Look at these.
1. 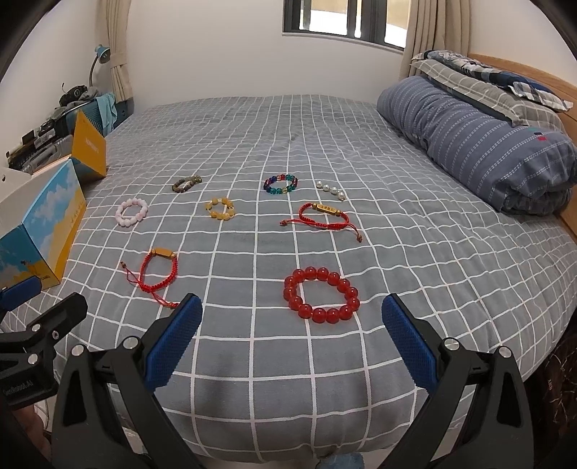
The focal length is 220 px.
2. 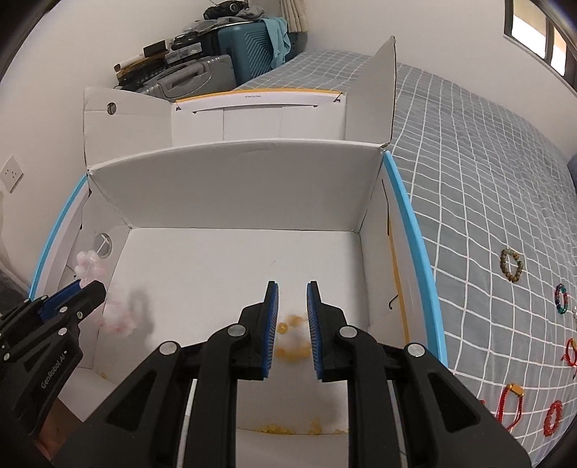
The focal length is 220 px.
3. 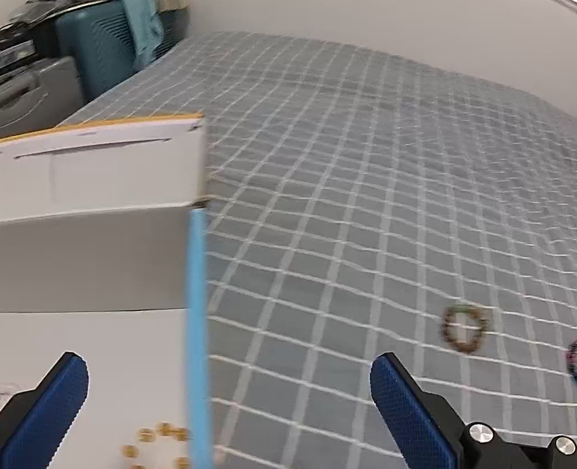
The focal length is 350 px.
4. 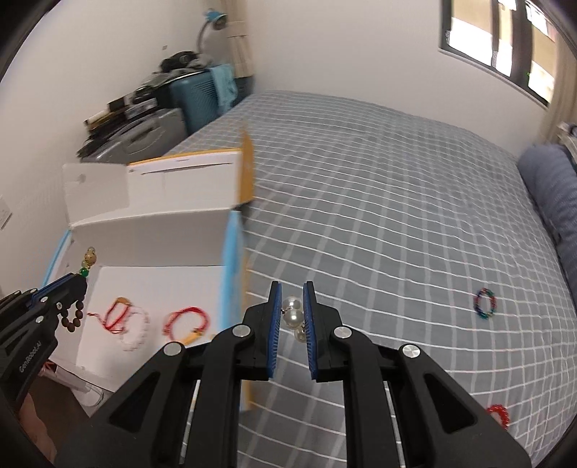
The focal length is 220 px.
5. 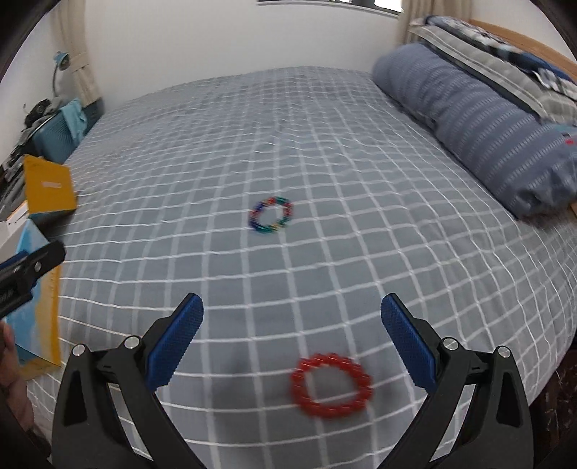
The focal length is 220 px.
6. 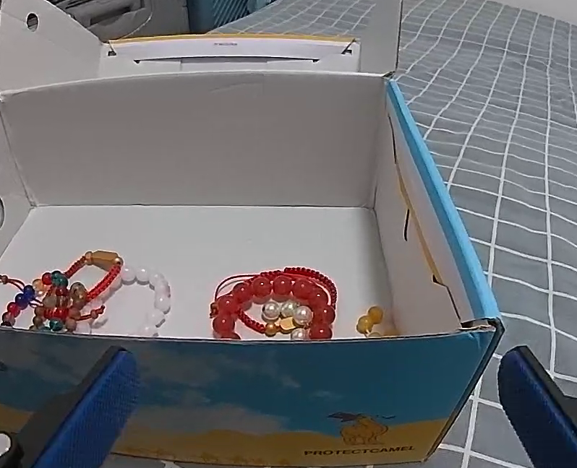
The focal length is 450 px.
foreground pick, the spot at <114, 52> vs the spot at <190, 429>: The spot at <190, 429>
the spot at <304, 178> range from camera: 36 cm
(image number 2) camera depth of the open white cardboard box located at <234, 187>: 21 cm
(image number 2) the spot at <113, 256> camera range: 23 cm
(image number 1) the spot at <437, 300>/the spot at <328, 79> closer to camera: The spot at <437, 300>
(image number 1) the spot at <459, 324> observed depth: 19 cm
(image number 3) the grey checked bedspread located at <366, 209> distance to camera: 47 cm
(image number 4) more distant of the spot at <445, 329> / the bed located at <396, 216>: The bed located at <396, 216>
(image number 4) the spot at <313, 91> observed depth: 100 cm
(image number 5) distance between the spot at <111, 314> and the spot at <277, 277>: 23 cm
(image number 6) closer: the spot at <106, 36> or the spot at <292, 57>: The spot at <292, 57>
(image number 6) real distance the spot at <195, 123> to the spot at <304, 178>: 10 cm
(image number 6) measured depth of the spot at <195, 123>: 33 cm
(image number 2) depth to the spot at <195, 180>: 20 cm
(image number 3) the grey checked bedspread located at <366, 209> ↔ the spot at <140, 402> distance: 36 cm
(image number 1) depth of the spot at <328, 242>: 28 cm
